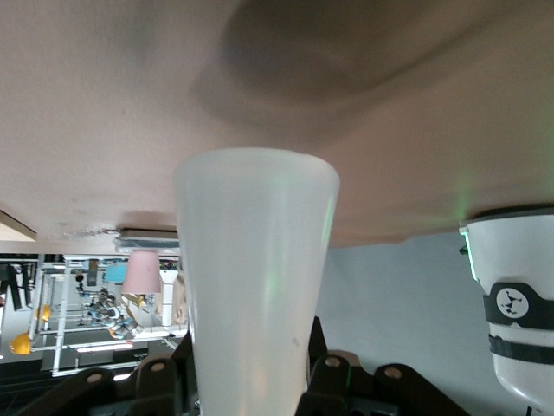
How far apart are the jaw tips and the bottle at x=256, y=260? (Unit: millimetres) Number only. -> 63
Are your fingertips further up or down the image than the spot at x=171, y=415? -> up
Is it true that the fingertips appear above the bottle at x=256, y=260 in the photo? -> no
